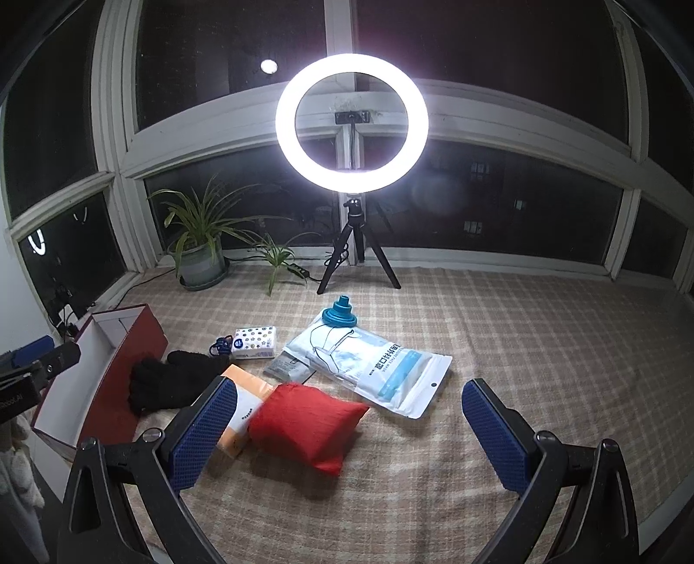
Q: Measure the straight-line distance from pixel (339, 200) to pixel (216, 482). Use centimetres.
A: 60.6 centimetres or so.
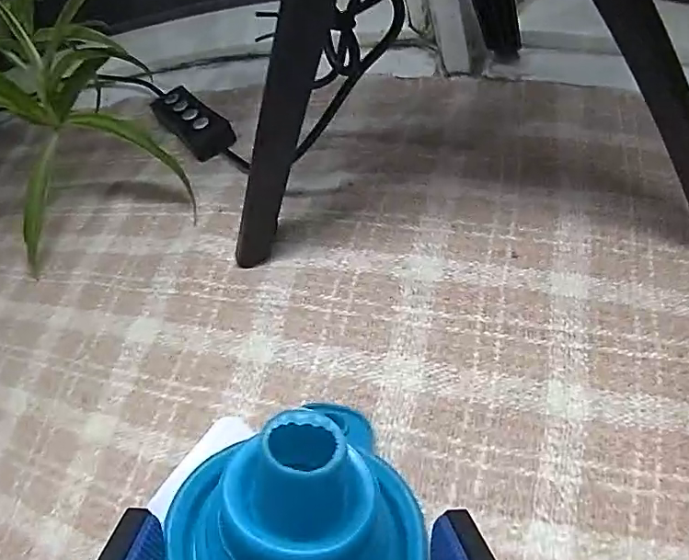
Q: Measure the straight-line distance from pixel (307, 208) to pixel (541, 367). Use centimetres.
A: 10.7 centimetres or so.
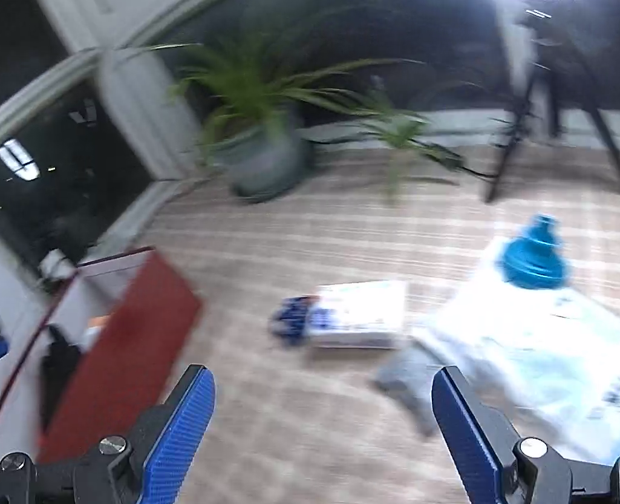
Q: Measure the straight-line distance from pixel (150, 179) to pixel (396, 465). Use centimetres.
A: 79.4 centimetres or so.
